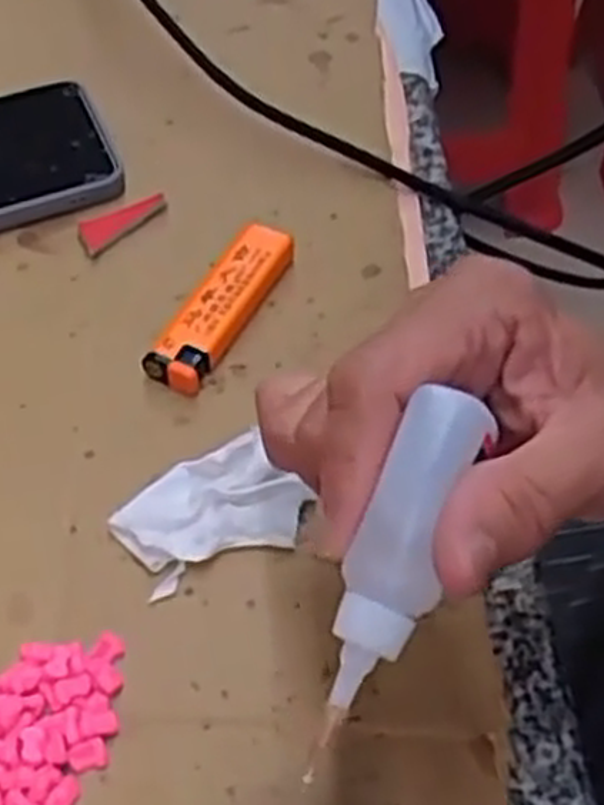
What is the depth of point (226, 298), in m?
0.407
